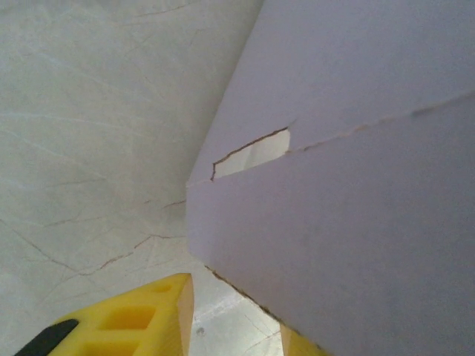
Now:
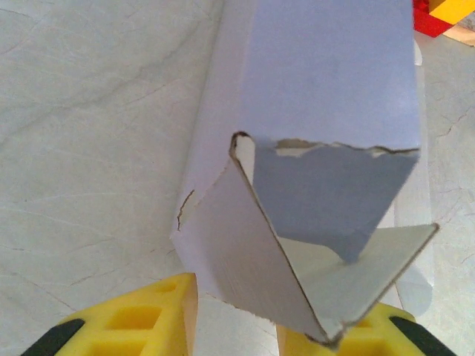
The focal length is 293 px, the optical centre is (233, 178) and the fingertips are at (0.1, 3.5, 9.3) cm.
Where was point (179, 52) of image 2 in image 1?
out of view
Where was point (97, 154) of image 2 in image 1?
[96, 72]
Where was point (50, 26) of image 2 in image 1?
out of view
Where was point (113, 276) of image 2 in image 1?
[98, 224]
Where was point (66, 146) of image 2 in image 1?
[56, 52]
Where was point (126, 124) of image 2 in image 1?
[137, 42]
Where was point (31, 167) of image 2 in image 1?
[5, 69]
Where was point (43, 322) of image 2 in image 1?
[4, 264]
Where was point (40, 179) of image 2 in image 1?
[17, 88]
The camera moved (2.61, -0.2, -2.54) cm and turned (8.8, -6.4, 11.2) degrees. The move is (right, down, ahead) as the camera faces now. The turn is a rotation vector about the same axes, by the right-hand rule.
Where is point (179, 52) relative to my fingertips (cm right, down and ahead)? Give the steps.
Same point in image 1: out of view, so can't triangulate
Estimated depth ≈ 20.7 cm
Right of the camera = (x - centre x) × depth / focal length = (179 - 233) × 20.7 / 293 = -3.8 cm
Down from the camera = (y - centre y) × depth / focal length = (52 - 178) × 20.7 / 293 = -8.9 cm
From the fingertips = (right, down, depth) - fingertips = (-3.8, -8.9, 20.7) - (0.1, 3.5, 9.3) = (-3.9, -12.4, 11.4) cm
Between the fingers? no
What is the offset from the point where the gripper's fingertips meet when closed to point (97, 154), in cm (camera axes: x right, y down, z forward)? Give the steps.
Same point in image 1: (96, 72)
Lens distortion: small
With the camera's turn undone = (96, 72) rotated by (-8.8, 6.4, -11.2) degrees = (126, 147)
Parallax in x = 126 - 97 = 29 px
Pixels from centre = 126 - 233 = -107 px
Depth = (focal length × move right - pixels from centre × move ahead) / parallax = (293 × 2.61 - (-107) × (-2.54)) / 29 = (764.73 - 271.78) / 29 = 492.95 / 29 = 17.0 cm
Right of the camera = (x - centre x) × depth / focal length = (97 - 233) × 17.0 / 293 = -7.9 cm
Down from the camera = (y - centre y) × depth / focal length = (154 - 178) × 17.0 / 293 = -1.4 cm
From the fingertips = (right, down, depth) - fingertips = (-7.9, -1.4, 17.0) - (0.1, 3.5, 9.3) = (-8.0, -4.9, 7.7) cm
Between the fingers? no
